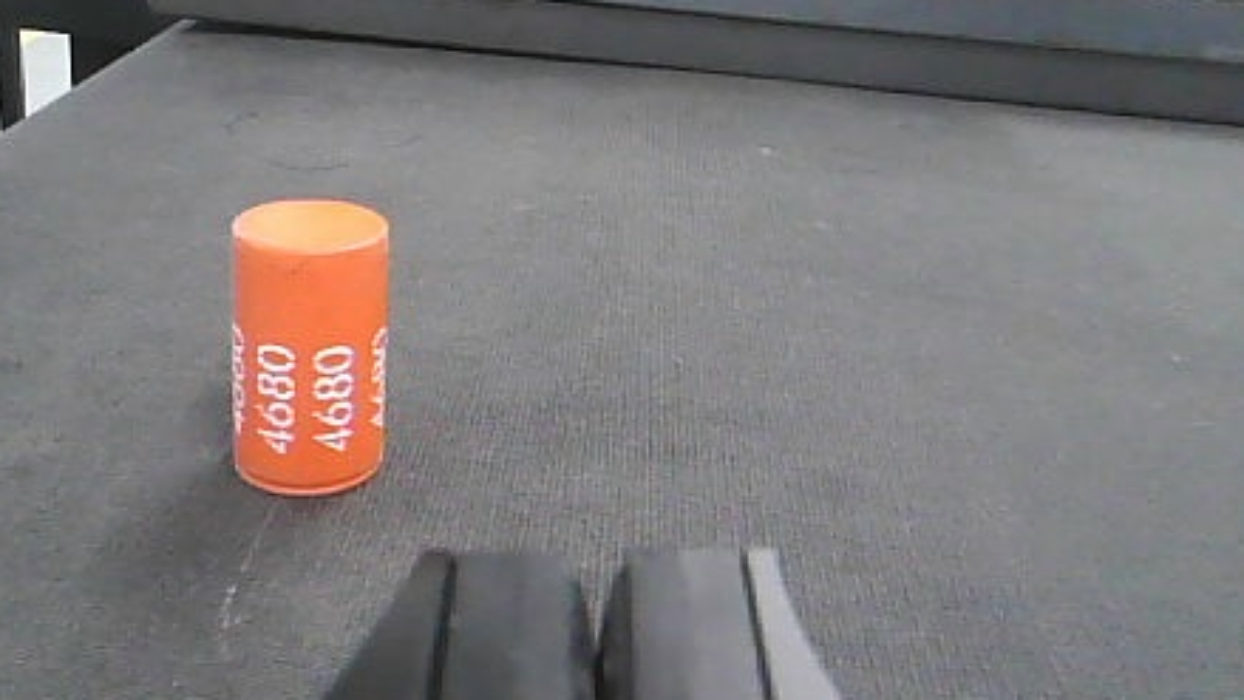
How wide does the hand have to open to take the orange cylinder at (313, 350) (centimetres)? Answer in JSON.
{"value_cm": 4.3}
real length of the orange cylinder at (313, 350) (centimetres)? Answer in JSON.
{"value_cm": 8.7}
